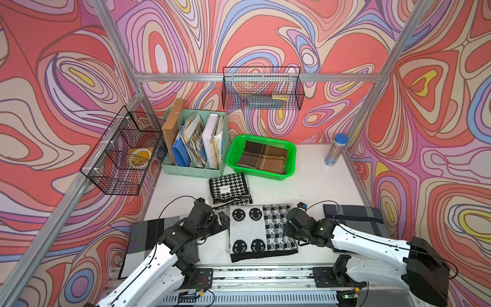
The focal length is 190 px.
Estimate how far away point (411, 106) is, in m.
0.760
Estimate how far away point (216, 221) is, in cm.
68.8
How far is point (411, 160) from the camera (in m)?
0.759
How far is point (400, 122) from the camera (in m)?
0.812
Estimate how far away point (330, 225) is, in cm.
60.4
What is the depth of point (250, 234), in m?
0.819
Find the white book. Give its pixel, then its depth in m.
(212, 133), 0.906 m
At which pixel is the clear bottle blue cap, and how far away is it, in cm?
(341, 140), 98.1 cm
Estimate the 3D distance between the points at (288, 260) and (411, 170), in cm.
62.5
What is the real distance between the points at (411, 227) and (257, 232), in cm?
63.0
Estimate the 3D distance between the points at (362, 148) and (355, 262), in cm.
70.6
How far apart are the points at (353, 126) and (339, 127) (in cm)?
7.6
